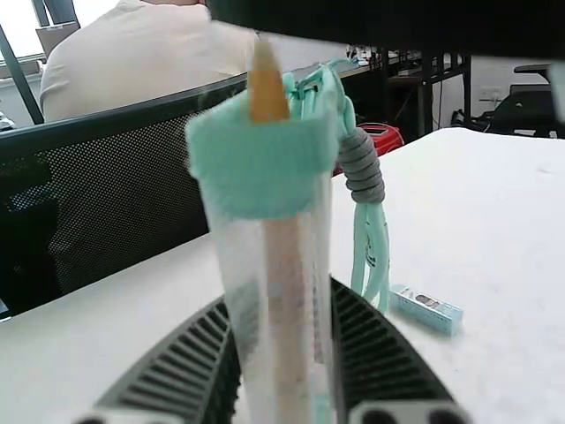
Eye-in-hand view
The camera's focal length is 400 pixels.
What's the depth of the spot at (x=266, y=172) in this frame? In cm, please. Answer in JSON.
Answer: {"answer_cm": 7.8}
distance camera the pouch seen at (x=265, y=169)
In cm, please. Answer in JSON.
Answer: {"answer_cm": 7.8}
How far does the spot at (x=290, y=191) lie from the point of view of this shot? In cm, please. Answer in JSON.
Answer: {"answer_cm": 8.1}
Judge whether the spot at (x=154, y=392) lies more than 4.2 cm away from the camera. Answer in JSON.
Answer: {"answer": true}
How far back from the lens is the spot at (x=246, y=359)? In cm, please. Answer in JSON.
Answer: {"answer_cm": 10.6}
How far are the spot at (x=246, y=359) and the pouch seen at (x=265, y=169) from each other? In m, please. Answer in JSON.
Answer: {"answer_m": 0.056}
